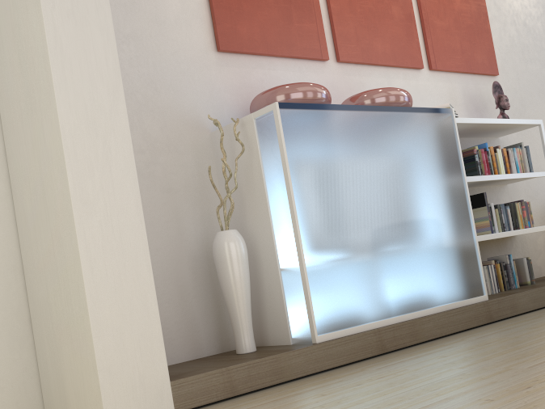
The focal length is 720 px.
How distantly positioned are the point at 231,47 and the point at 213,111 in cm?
49

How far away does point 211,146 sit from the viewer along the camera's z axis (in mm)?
4649

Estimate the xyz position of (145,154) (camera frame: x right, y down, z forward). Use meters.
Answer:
(-0.76, -0.30, 4.33)

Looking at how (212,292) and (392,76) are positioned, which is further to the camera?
(392,76)

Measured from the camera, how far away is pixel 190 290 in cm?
435

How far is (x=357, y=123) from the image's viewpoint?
4.54m

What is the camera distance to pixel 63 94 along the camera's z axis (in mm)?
3301

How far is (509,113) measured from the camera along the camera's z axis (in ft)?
22.7

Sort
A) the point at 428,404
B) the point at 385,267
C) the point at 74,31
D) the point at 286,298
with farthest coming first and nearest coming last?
1. the point at 385,267
2. the point at 286,298
3. the point at 74,31
4. the point at 428,404

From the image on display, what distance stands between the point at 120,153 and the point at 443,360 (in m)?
1.93

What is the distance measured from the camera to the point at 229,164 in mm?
4524

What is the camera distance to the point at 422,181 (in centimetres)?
483

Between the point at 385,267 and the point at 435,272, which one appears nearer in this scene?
the point at 385,267

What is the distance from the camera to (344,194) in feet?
14.3

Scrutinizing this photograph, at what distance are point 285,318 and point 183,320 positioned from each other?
2.04ft

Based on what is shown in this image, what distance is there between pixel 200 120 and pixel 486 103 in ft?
10.5

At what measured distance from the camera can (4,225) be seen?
374cm

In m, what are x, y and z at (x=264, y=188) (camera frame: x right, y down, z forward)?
(-0.05, -0.09, 4.26)

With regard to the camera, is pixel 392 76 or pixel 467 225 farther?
pixel 392 76

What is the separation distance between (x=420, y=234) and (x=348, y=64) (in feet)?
5.27

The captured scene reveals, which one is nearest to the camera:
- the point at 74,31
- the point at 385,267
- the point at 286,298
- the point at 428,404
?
the point at 428,404

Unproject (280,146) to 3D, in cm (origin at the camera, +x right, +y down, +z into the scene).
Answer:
(4, -33, 413)

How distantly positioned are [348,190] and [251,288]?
0.86 metres
